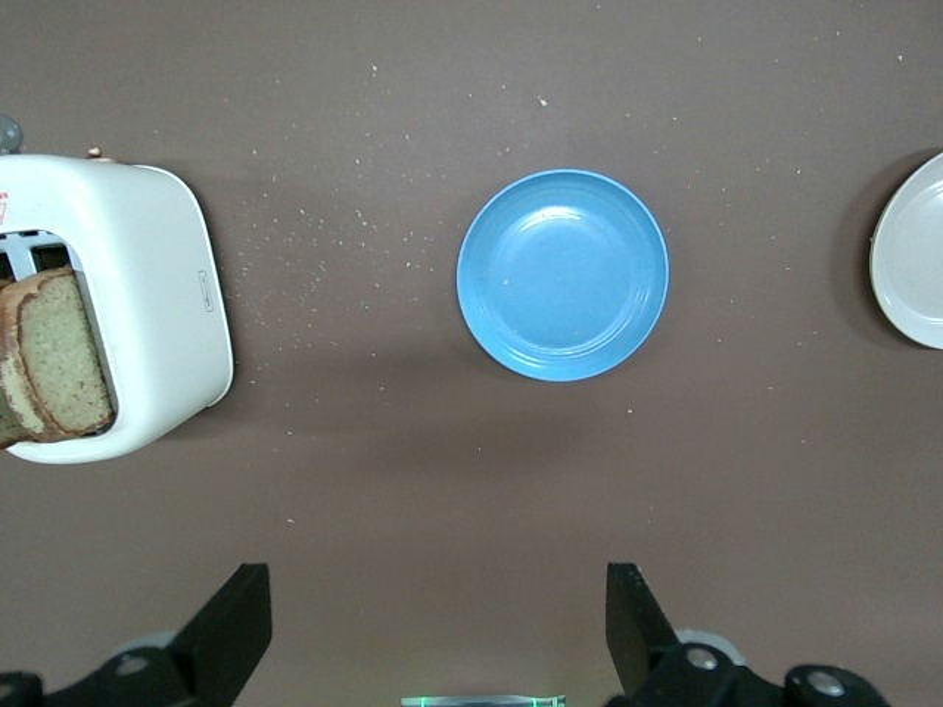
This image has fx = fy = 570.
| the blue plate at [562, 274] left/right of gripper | right |
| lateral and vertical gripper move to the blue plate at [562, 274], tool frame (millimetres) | right by 92 / up by 110 |
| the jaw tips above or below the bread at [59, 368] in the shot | below |
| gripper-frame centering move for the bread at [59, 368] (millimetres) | left by 261 / up by 38 |
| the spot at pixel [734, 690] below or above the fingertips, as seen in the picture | below |
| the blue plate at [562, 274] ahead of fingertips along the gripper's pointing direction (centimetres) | 39.7 |
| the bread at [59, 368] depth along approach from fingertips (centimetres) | 20.7 |
